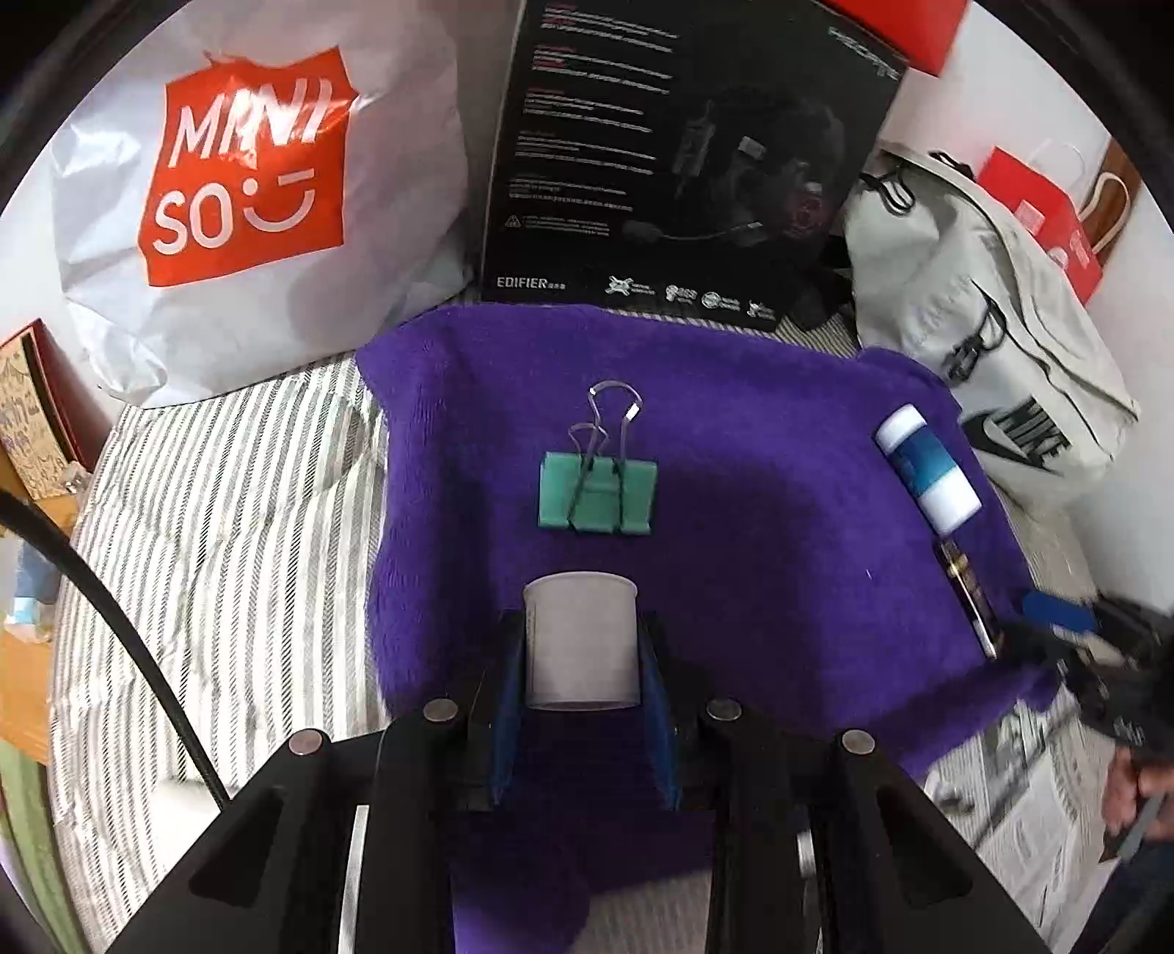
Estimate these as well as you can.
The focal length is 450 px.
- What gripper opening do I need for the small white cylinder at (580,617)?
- Approx. 2.7 cm
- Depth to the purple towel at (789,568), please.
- Approx. 17.5 cm
